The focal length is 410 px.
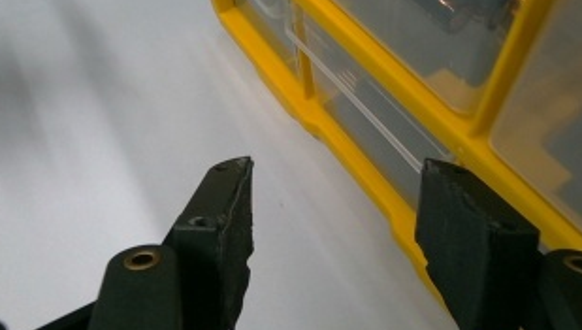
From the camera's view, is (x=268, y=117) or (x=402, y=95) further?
(x=268, y=117)

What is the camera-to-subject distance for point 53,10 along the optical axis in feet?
1.374

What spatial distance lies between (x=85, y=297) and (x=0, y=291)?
2.39 inches

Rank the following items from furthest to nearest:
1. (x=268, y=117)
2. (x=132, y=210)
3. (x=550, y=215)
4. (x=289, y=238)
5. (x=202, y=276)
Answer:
(x=268, y=117) → (x=132, y=210) → (x=289, y=238) → (x=550, y=215) → (x=202, y=276)

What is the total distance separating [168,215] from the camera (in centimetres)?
27.8

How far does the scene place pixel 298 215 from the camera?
264mm

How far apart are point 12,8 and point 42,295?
0.330 metres

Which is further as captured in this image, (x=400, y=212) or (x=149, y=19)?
(x=149, y=19)

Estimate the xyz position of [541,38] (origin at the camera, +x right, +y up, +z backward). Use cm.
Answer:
(6.4, 3.2, -10.3)

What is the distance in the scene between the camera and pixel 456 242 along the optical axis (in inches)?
3.21

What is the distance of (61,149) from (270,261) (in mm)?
195

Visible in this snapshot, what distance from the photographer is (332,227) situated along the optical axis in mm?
257

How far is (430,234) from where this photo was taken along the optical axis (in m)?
0.094

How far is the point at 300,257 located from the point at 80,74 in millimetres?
263

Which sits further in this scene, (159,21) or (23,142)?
(159,21)

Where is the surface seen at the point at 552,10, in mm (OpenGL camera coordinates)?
(63, 37, -97)

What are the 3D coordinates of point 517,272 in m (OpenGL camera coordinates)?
(0.039, -0.019, -0.071)

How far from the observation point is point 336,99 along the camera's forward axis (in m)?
0.246

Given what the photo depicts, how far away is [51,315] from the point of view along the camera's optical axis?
25.4 centimetres

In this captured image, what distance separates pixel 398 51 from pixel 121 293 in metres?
0.133

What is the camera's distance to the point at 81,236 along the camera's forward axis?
27.9cm

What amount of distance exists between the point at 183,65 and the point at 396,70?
0.787 feet

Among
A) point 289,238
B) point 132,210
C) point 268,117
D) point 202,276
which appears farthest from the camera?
point 268,117
